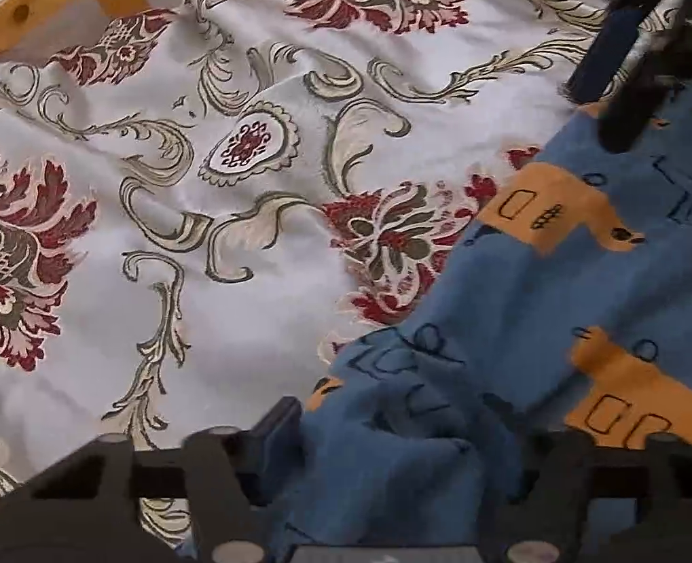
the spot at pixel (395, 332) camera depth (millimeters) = 167
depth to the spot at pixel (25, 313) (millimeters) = 236
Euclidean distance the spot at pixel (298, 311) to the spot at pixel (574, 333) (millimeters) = 112
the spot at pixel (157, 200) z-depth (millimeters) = 282
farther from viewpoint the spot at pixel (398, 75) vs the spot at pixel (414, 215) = spot at pixel (398, 75)
